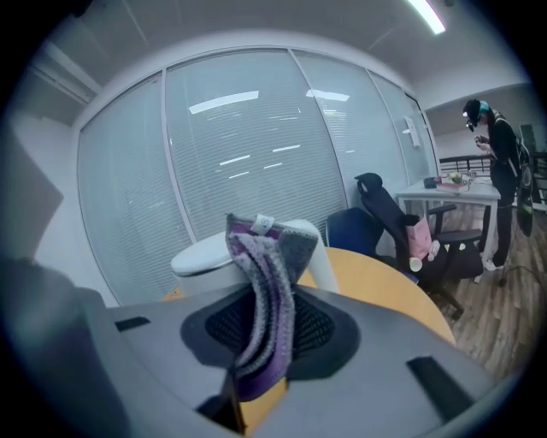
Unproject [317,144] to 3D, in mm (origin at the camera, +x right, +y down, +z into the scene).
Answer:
(300, -531, 807)

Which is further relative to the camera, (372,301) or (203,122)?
(203,122)

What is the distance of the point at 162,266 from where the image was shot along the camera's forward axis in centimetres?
66.3

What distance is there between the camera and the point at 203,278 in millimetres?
103

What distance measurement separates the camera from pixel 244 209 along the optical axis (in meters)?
0.751

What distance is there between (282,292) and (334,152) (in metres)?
1.029

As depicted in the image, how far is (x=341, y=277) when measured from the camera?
358mm

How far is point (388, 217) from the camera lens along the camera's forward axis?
2.189 ft

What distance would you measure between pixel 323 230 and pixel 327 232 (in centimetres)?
11.1

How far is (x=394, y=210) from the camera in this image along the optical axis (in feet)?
2.430

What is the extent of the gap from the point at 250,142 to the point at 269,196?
1.171 feet

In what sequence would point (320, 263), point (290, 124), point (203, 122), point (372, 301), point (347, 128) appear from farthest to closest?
point (347, 128), point (290, 124), point (203, 122), point (372, 301), point (320, 263)

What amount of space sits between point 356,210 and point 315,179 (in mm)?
370

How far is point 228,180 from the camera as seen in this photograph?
715mm

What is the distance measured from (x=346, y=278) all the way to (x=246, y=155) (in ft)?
2.573

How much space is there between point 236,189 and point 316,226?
22.80 inches

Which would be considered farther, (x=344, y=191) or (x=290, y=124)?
(x=344, y=191)

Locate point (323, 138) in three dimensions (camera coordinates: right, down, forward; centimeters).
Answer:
(35.3, -59.1, 81.2)

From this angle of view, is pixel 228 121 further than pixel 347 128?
No

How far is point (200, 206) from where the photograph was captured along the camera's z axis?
2.283 feet

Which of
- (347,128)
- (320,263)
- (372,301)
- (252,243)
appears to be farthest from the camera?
(347,128)

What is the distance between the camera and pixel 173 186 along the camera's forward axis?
2.103 feet

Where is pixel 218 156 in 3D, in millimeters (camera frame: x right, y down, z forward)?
(-336, -372, 687)
